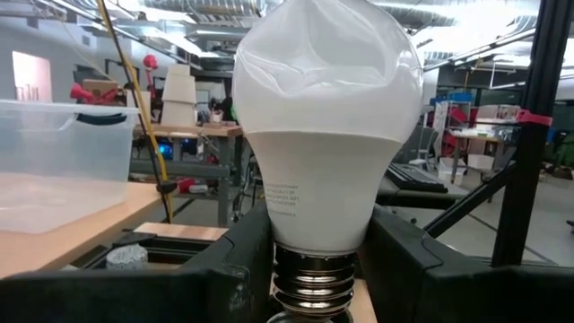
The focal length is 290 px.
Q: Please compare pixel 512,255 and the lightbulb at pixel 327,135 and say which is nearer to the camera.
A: lightbulb at pixel 327,135
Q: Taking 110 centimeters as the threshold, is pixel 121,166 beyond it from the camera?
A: nope
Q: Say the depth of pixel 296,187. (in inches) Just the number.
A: 3.2
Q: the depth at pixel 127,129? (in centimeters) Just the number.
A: 68.9
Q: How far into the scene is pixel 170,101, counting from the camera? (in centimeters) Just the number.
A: 203.6
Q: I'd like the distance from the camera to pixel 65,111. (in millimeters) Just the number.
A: 528
